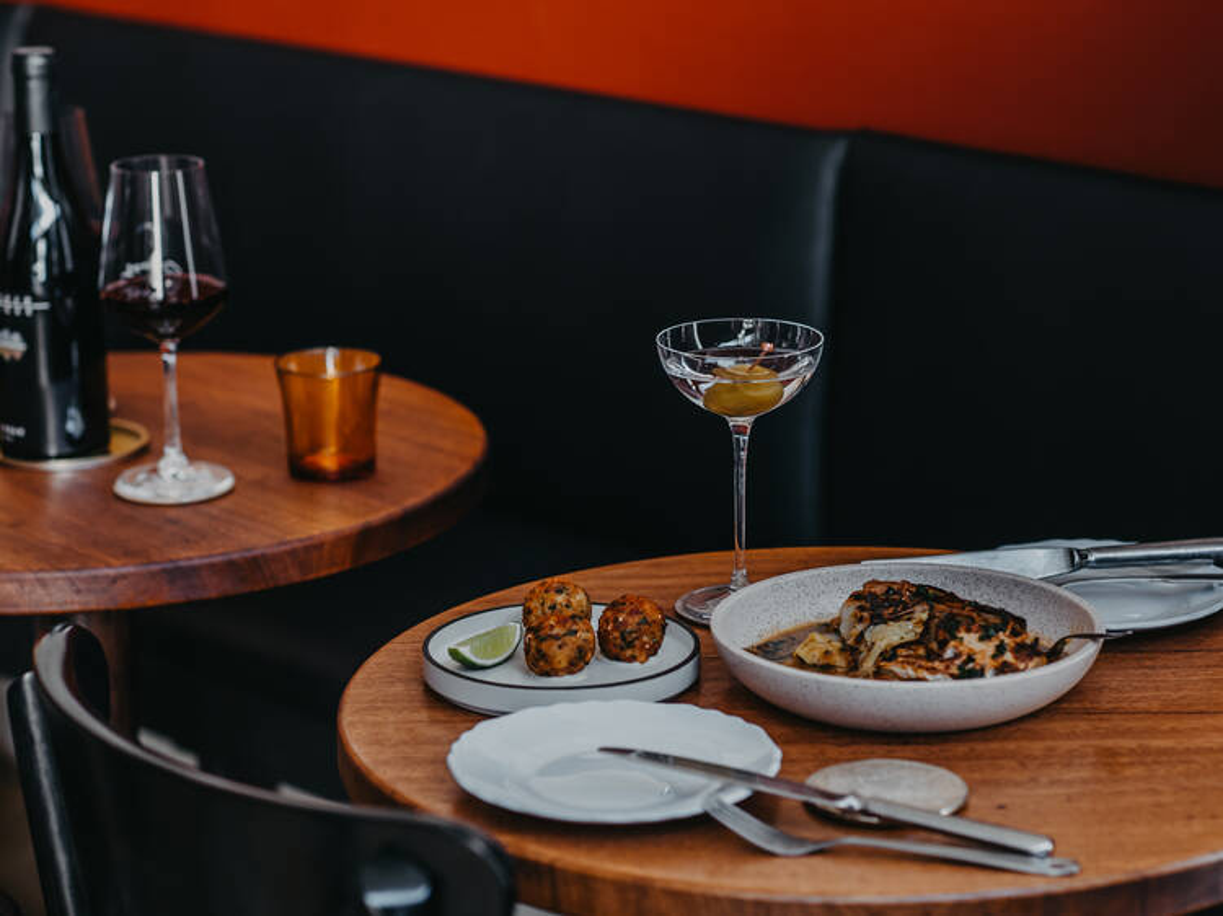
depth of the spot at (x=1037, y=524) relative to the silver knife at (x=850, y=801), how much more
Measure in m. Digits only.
0.84

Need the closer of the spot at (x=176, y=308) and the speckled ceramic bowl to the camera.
speckled ceramic bowl

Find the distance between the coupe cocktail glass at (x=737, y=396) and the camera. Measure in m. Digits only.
1.45

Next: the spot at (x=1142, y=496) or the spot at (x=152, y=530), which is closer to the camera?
spot at (x=152, y=530)

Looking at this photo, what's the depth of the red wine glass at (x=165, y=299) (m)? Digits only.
1.69

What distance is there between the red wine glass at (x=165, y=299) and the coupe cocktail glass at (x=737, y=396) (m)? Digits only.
0.45

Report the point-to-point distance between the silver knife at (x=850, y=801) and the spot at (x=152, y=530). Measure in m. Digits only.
0.67

